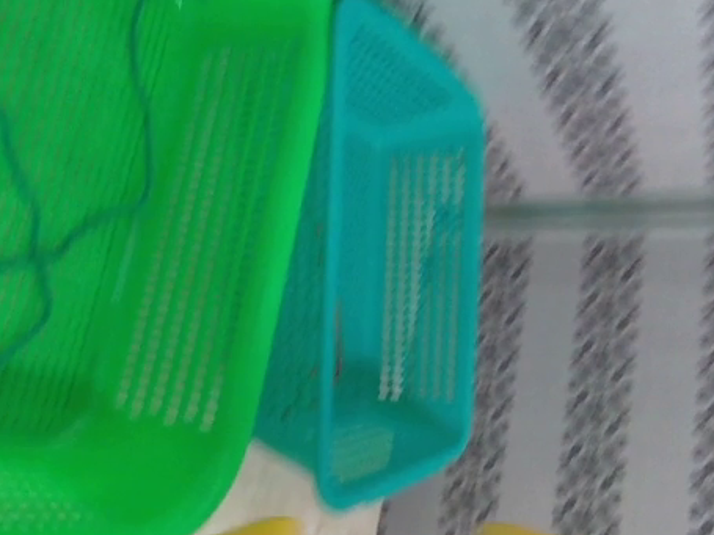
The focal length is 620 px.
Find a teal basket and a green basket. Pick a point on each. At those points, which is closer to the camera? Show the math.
Teal basket: at (366, 402), depth ≈ 61.8 cm
Green basket: at (107, 104), depth ≈ 35.8 cm
Comparison: 35.8 < 61.8
Closer: green basket
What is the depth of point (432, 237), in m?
0.63
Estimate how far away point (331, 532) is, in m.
0.60
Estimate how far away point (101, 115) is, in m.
0.35
